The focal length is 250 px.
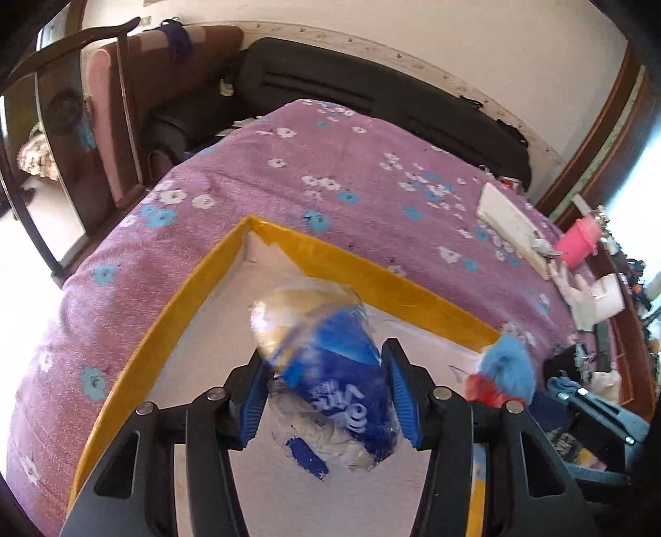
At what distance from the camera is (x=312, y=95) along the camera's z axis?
3.495ft

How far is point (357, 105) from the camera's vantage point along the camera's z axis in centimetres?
107.8

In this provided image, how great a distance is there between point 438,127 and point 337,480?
145.5 centimetres

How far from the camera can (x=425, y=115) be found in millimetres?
1065

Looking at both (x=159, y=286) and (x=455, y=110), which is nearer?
(x=159, y=286)

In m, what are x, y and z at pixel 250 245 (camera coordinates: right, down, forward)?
(-0.057, -0.024, 0.177)

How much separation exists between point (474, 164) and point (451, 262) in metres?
1.29

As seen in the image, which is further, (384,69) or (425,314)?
(384,69)

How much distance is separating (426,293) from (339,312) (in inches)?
3.86

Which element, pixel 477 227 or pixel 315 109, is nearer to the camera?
pixel 477 227

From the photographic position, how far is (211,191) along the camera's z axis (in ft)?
0.70

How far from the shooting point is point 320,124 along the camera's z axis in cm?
38.7

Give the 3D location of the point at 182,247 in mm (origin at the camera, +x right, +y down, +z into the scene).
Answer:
(-114, -24, 173)

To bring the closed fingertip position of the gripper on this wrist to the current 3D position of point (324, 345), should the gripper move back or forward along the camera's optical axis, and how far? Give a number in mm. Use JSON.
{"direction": "back", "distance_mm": 39}

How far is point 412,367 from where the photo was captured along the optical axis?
92 millimetres

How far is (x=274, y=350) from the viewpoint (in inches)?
3.61

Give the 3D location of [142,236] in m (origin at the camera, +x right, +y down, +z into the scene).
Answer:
(-0.154, -0.035, 0.166)

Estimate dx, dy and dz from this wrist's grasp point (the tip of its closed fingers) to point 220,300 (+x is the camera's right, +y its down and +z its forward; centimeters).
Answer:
(-7.3, -2.0, 2.9)

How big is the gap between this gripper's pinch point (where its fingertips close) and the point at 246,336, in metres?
0.06

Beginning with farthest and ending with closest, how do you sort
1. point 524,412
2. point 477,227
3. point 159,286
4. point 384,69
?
1. point 384,69
2. point 477,227
3. point 159,286
4. point 524,412

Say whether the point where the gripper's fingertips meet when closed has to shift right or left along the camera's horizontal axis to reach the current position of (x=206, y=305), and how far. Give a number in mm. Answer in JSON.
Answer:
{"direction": "left", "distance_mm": 80}

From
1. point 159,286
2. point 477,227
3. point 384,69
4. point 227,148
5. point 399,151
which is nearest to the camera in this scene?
point 159,286

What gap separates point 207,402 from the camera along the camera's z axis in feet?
0.22

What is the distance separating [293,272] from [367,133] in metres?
0.37

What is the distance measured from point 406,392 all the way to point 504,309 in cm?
24.9

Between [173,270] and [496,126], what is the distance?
1.63 metres

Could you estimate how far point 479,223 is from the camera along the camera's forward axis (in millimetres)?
351
